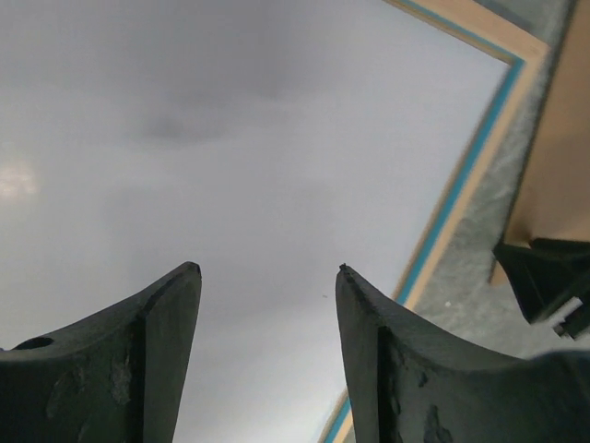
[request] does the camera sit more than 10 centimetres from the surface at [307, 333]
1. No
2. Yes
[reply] 2
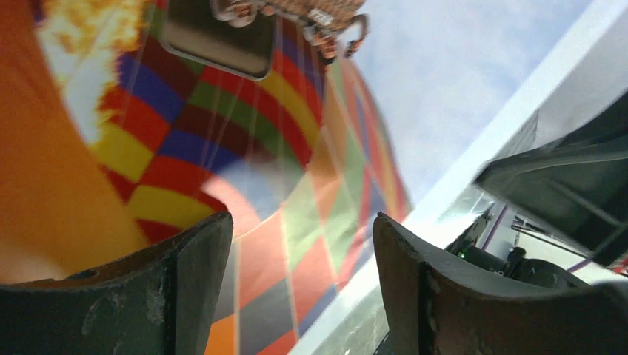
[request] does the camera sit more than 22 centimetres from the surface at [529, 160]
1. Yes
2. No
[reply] 2
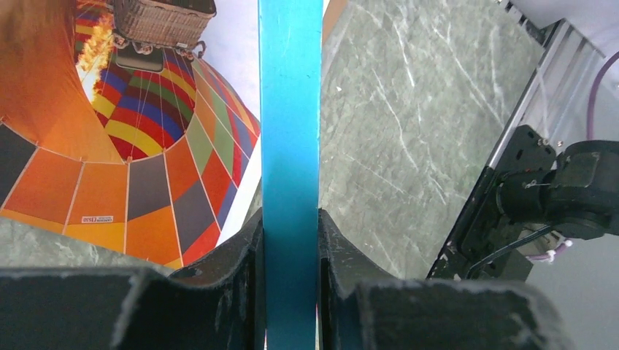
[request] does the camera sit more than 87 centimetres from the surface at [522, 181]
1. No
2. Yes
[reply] 1
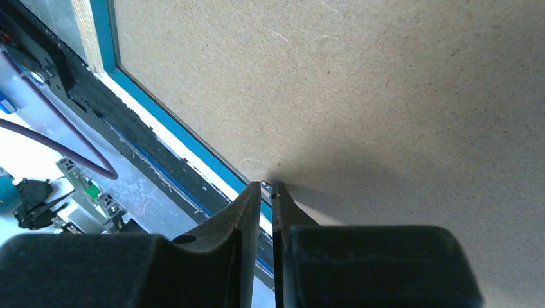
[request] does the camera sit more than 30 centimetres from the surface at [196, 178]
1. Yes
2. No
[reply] 2
